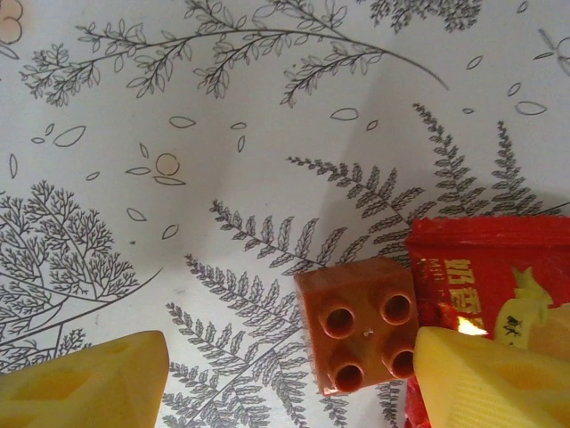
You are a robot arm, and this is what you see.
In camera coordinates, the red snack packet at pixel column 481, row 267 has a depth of 0.097 metres.
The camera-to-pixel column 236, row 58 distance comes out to 0.108 metres.
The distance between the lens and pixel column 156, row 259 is 0.115 metres.
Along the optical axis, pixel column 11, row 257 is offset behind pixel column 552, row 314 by 0.022 metres.
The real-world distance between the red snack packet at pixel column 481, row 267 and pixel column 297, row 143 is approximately 0.065 metres.
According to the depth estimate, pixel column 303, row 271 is 0.116 metres from the camera.
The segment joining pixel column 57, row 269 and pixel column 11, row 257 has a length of 0.016 metres.
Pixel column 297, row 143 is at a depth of 0.111 metres.
